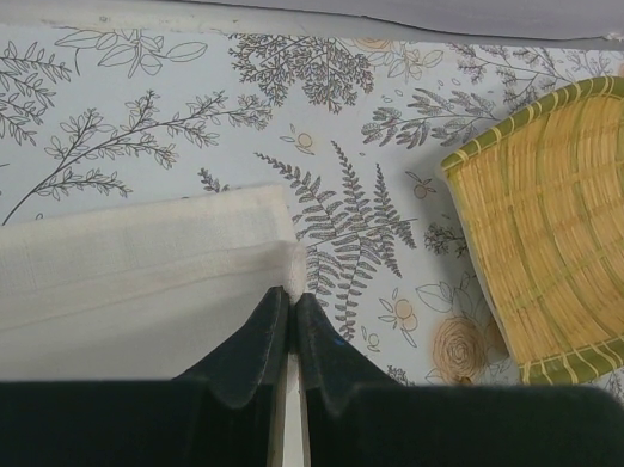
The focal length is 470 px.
- excess range of point column 404, row 120 relative to point column 54, row 240: 9.3 cm
- point column 401, row 277 camera distance: 24.6 cm
- point column 432, row 47 vs point column 362, row 244 depth delta: 4.8 cm
- point column 408, row 358/point column 598, row 422 farther from lens: point column 408, row 358
